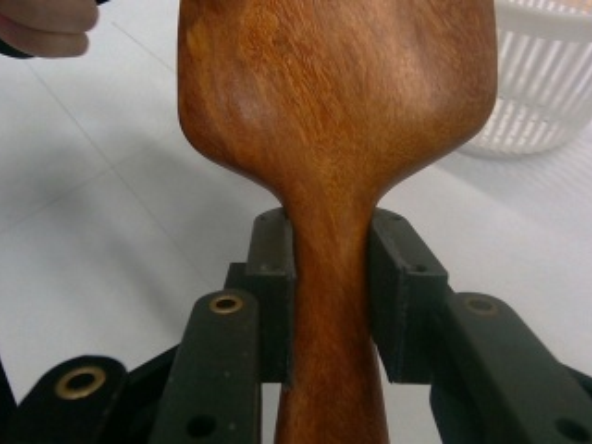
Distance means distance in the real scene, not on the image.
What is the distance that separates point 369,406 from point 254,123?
62mm

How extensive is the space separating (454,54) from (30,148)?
330mm

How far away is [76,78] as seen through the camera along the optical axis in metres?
0.36

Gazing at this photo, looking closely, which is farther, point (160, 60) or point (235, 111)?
point (160, 60)

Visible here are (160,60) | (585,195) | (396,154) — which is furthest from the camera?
(160,60)

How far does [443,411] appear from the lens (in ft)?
0.23

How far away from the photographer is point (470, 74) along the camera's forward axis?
0.275 feet

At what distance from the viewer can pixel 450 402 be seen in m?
0.07

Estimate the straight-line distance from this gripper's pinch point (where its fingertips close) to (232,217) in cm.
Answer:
14.9

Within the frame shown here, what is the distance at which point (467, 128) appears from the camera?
0.288 ft

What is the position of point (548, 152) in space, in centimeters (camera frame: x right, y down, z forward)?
(16.5, -4.5, 26.3)

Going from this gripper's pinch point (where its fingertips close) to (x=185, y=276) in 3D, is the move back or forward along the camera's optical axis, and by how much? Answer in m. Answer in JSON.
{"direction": "forward", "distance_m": 0.119}

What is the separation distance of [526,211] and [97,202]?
10.75 inches

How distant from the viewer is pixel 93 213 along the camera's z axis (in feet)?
0.87

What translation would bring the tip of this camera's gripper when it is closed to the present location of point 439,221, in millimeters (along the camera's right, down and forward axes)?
(78, -7, 127)

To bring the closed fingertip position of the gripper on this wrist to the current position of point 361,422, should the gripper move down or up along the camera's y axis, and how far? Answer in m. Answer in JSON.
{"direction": "down", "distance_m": 0.034}

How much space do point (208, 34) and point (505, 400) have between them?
0.279 ft

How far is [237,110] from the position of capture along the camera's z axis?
8.4cm

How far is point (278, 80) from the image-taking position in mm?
82

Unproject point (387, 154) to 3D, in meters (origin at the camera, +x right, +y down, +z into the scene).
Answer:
(0.019, -0.014, 0.082)

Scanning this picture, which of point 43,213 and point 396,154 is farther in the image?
point 43,213

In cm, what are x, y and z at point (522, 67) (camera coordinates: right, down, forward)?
(11.7, -8.0, 20.9)

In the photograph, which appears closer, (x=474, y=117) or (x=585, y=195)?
(x=474, y=117)

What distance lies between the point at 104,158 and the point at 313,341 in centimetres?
27.1

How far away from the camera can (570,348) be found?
191 millimetres

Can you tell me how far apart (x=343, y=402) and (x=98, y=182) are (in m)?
0.26

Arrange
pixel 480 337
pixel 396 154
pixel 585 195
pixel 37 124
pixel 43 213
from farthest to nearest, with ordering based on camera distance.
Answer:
1. pixel 37 124
2. pixel 43 213
3. pixel 585 195
4. pixel 396 154
5. pixel 480 337
